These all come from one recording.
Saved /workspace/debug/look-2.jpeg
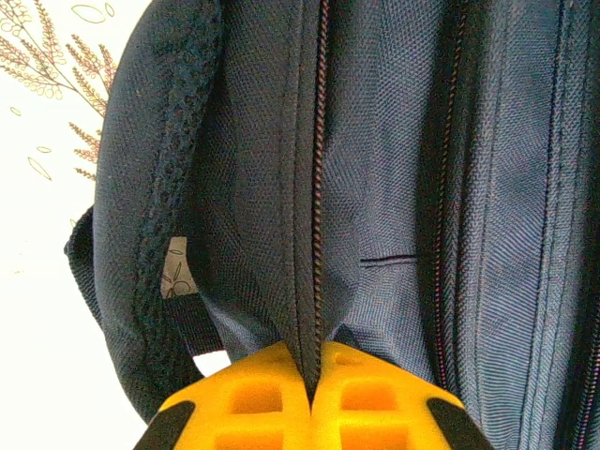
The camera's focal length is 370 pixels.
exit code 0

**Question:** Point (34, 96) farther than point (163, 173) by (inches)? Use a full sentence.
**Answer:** From the camera, point (34, 96) is more distant than point (163, 173) by 1.4 in.

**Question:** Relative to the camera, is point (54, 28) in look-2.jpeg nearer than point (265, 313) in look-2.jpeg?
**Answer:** No

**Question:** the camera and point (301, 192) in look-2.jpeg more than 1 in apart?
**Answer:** Yes

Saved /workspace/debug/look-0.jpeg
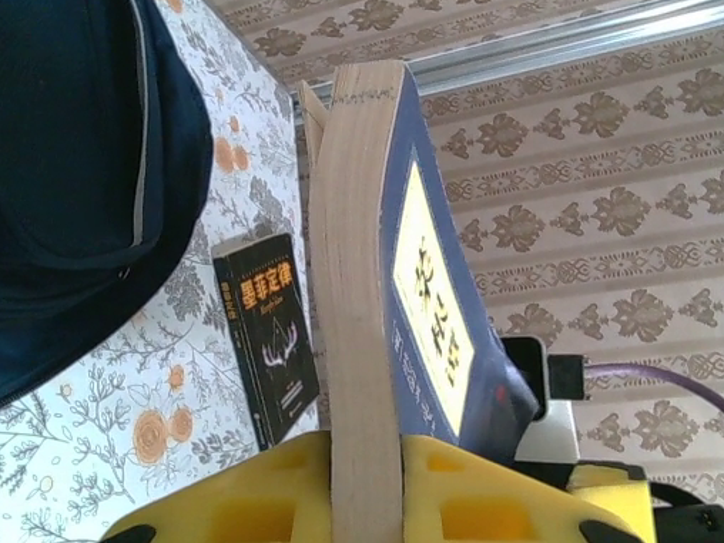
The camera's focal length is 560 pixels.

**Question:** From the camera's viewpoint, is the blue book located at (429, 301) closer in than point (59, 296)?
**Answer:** Yes

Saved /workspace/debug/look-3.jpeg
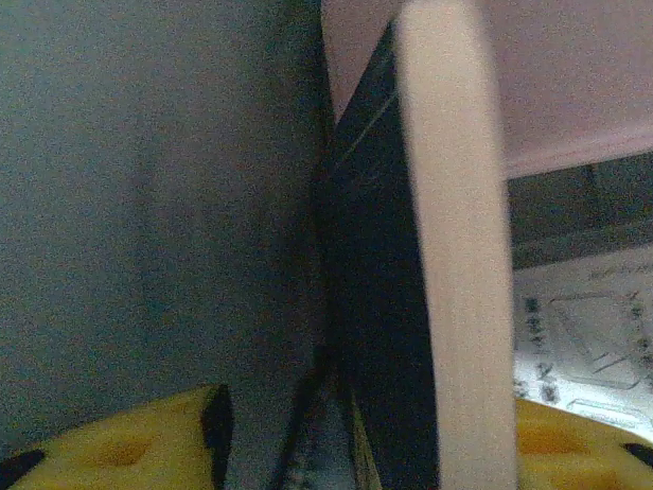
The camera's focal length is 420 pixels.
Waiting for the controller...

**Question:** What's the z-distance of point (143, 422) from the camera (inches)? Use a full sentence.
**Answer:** In this image, the depth of point (143, 422) is roughly 2.9 in.

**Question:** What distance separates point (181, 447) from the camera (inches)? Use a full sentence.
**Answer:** The camera is separated from point (181, 447) by 2.6 in.

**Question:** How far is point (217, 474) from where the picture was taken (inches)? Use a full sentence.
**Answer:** The distance between the lens and point (217, 474) is 3.3 in.

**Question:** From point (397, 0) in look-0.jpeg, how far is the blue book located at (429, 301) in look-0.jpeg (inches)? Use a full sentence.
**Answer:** The actual distance between point (397, 0) in look-0.jpeg and the blue book located at (429, 301) in look-0.jpeg is close to 25.9 in.

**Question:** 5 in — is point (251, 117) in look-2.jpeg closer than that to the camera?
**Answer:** Yes

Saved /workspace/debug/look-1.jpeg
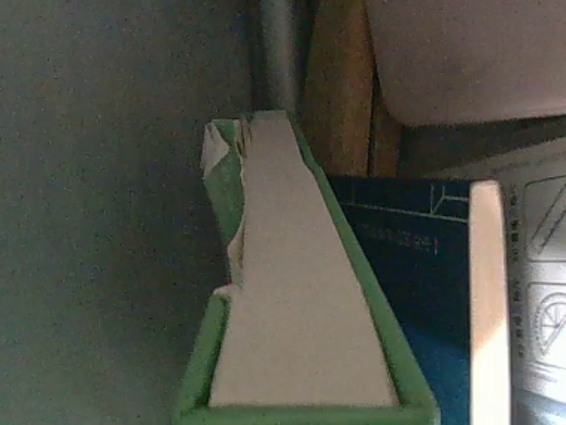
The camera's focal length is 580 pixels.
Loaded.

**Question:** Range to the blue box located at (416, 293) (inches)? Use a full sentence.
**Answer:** The camera is separated from the blue box located at (416, 293) by 7.1 in.

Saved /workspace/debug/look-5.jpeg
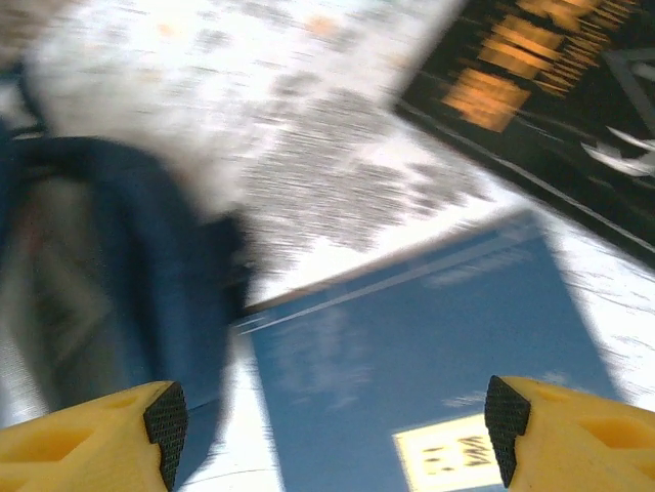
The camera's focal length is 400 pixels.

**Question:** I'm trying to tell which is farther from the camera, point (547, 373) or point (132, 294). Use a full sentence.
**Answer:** Checking point (547, 373) against point (132, 294), the farther from the camera turns out to be point (132, 294).

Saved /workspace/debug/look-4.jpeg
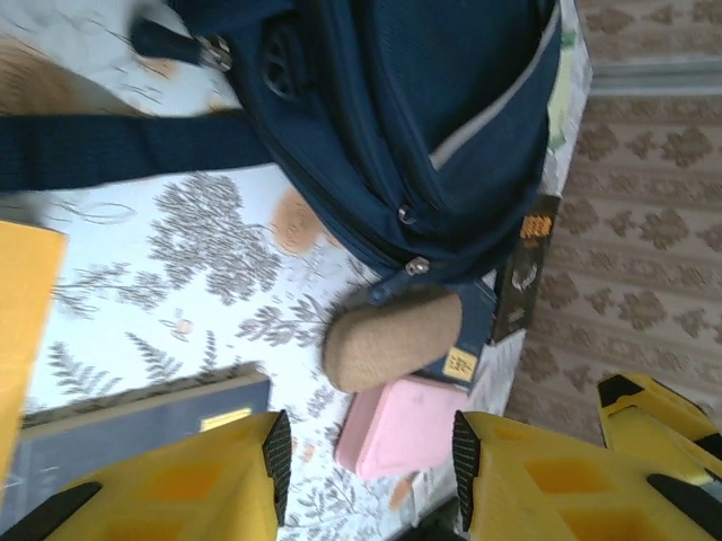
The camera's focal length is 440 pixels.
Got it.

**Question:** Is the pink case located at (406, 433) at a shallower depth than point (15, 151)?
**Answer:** No

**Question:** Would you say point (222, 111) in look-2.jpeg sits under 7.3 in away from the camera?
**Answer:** Yes

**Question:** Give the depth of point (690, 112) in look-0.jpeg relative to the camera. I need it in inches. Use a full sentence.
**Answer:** The range from the camera to point (690, 112) in look-0.jpeg is 29.2 in.

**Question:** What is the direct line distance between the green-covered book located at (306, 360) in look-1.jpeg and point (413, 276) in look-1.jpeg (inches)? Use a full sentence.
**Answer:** The distance from the green-covered book located at (306, 360) in look-1.jpeg to point (413, 276) in look-1.jpeg is 5.1 in.

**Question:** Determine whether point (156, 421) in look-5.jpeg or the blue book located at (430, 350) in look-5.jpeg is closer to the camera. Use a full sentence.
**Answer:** Between point (156, 421) in look-5.jpeg and the blue book located at (430, 350) in look-5.jpeg, the one more in the foreground is point (156, 421) in look-5.jpeg.

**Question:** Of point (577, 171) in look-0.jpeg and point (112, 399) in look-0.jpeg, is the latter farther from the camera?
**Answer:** No

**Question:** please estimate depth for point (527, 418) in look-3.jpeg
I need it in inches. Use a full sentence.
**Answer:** The camera is separated from point (527, 418) in look-3.jpeg by 2.8 in.

